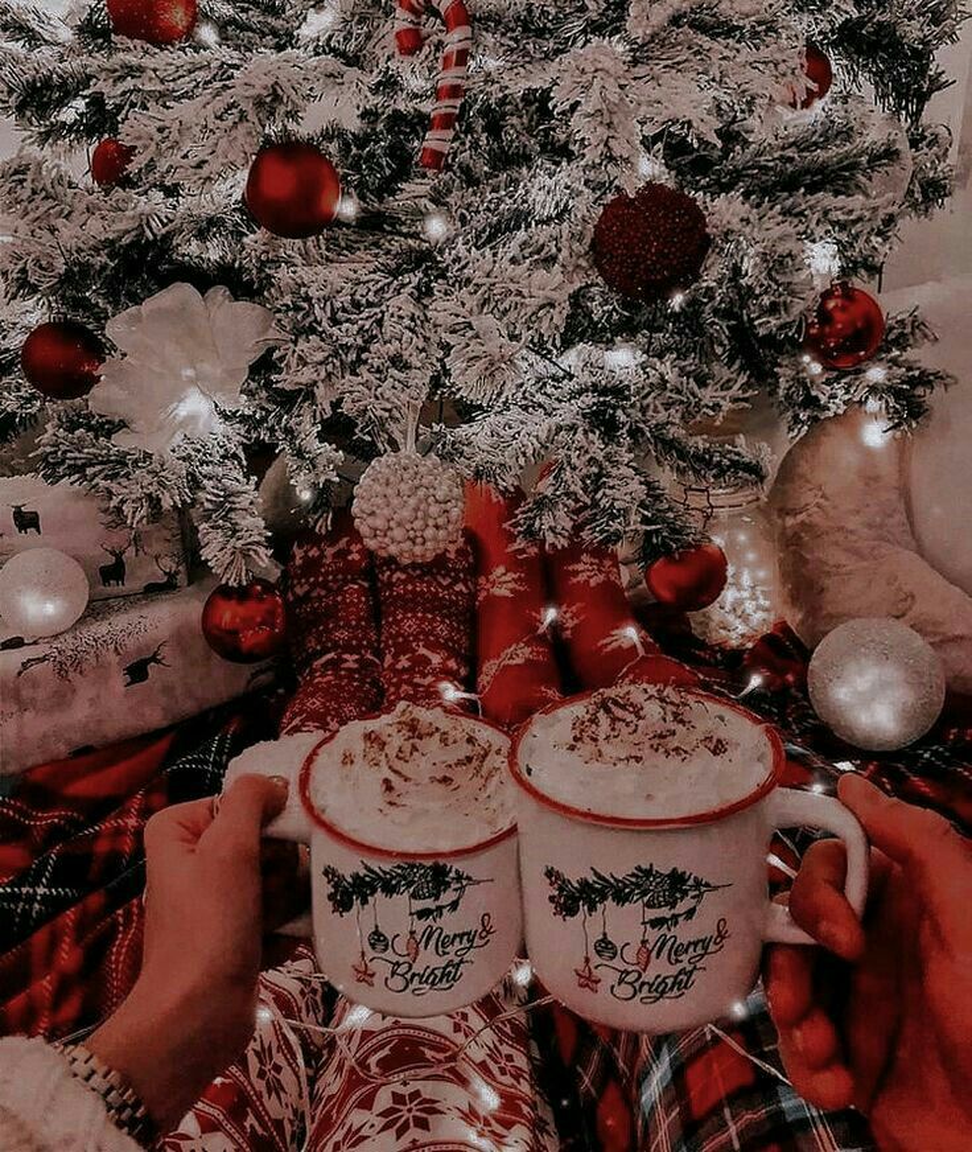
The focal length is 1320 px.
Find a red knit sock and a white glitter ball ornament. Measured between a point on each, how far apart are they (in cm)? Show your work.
Red knit sock: pixel (509, 613), depth ~ 103.0 cm
White glitter ball ornament: pixel (876, 683), depth ~ 93.1 cm
Offset across the image ~ 26.2 cm
Depth offset = 103.0 - 93.1 = 9.9 cm
Straight-line distance = sqrt(offset across the image**2 + depth offset**2) = sqrt(26.2**2 + 9.9**2) = 28.0 cm
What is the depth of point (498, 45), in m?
0.79
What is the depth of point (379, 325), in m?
0.86
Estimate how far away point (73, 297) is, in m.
0.90
